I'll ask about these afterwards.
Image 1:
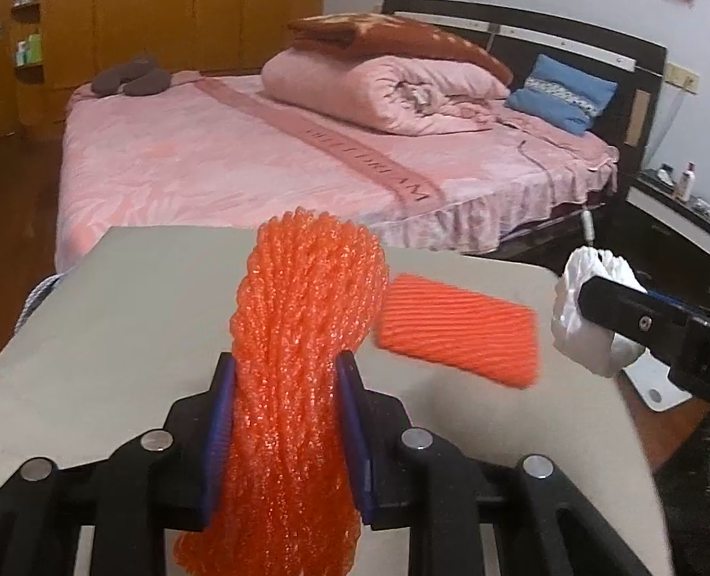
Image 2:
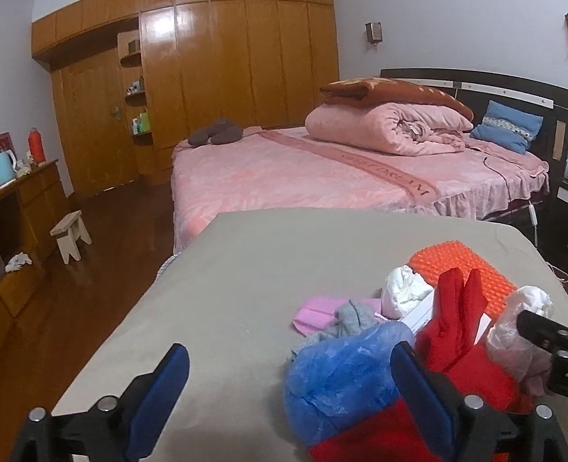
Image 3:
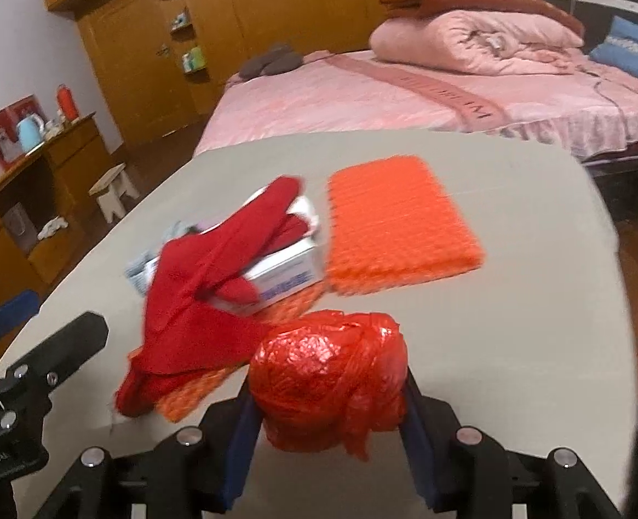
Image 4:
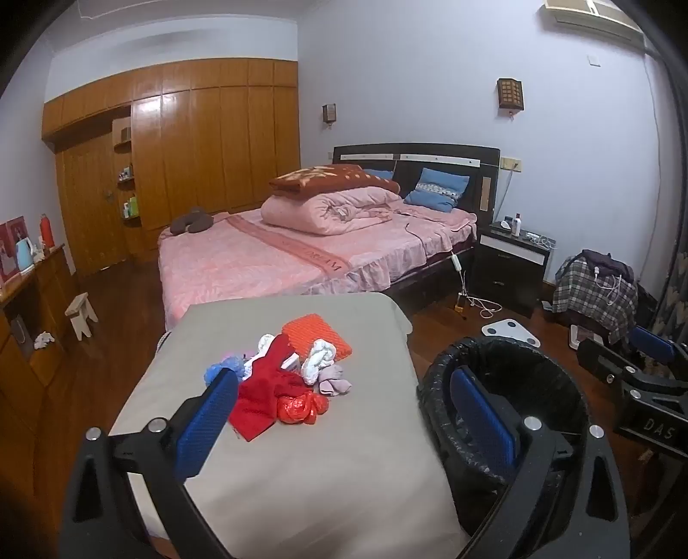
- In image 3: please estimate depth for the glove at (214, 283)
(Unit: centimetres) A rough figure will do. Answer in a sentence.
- The glove at (214, 283) is at a depth of 17 cm.
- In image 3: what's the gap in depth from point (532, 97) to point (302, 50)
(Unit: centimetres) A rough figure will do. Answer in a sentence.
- Seen from the camera, point (302, 50) lies further off than point (532, 97) by about 196 cm.
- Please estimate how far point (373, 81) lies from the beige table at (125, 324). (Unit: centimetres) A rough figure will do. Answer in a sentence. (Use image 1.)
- The direct distance between point (373, 81) and the beige table at (125, 324) works out to 91 cm.
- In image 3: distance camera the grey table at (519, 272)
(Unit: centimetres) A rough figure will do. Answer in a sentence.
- Measured from the camera, the grey table at (519, 272) is 19 cm away.
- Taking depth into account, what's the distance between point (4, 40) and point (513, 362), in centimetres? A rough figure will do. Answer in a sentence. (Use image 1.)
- Point (4, 40) and point (513, 362) sit about 362 cm from each other.
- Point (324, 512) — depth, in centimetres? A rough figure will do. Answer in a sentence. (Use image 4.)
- Seen from the camera, point (324, 512) lies at a depth of 23 cm.
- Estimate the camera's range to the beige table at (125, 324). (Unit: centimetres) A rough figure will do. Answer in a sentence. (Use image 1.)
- The depth of the beige table at (125, 324) is 30 cm.
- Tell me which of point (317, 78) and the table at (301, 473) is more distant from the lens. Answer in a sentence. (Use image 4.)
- Between point (317, 78) and the table at (301, 473), the greater distance from the camera belongs to point (317, 78).
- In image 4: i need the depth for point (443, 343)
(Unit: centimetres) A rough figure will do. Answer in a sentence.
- Along the camera's viewing axis, point (443, 343) is 125 cm out.
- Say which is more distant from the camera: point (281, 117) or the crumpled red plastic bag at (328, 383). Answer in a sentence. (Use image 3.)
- Of point (281, 117) and the crumpled red plastic bag at (328, 383), the more distant from the viewpoint is point (281, 117).
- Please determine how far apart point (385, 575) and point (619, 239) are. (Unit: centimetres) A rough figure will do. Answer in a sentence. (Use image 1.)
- distance from point (385, 575) to point (619, 239) is roughly 156 cm
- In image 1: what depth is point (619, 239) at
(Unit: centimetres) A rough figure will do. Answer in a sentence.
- As far as I can tell, point (619, 239) is 133 cm from the camera.
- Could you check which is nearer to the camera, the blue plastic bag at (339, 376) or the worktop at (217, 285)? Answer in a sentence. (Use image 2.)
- Depth-wise, of the blue plastic bag at (339, 376) and the worktop at (217, 285), the nearer is the blue plastic bag.
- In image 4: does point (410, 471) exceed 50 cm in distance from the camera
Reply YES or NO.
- NO
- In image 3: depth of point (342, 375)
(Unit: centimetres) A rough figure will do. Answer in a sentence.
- The depth of point (342, 375) is 9 cm.
